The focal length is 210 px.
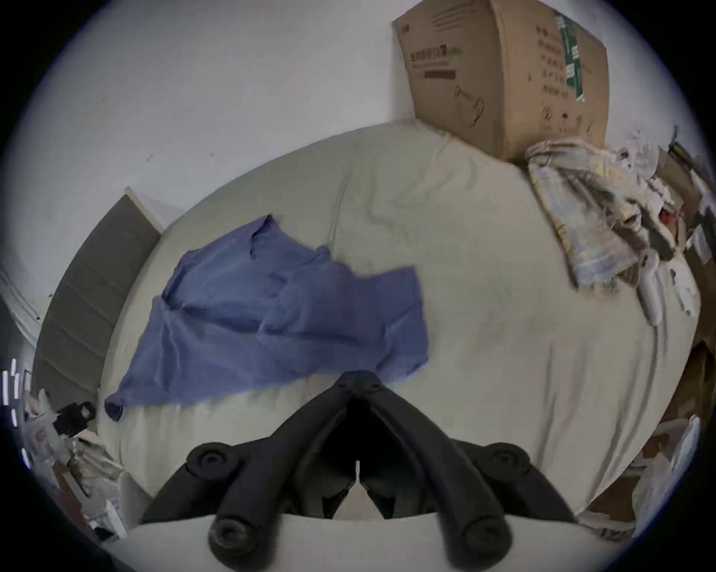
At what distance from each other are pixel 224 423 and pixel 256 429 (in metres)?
0.055

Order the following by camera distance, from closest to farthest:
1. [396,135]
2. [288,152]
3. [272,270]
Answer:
[272,270], [396,135], [288,152]

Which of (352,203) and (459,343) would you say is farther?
(352,203)

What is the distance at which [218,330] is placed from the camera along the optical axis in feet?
0.879

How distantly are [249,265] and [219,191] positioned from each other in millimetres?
771

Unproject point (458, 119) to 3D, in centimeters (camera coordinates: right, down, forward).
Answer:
(30.3, -50.2, 46.0)

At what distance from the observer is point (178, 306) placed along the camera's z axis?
343 mm

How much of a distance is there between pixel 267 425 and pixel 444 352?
198mm

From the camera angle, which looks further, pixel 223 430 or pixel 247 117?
pixel 247 117

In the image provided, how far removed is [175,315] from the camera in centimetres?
31.2

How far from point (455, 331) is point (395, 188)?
290 millimetres

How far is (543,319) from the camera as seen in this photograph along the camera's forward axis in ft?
0.554

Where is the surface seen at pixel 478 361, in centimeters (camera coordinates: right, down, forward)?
(11.4, 7.1, 17.1)

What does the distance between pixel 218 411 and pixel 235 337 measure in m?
0.104

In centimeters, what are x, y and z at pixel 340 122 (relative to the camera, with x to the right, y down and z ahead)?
(-7.4, -70.9, 73.6)

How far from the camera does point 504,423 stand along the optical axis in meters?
0.129

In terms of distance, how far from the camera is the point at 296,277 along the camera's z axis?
0.907ft

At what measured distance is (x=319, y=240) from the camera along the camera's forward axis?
32.8 centimetres

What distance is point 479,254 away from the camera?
240 mm

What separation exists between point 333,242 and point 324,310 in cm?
12.3

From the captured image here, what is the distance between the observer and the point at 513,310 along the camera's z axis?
0.188 m

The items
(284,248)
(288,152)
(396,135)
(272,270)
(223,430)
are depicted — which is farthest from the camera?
(288,152)

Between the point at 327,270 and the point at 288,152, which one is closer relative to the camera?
the point at 327,270
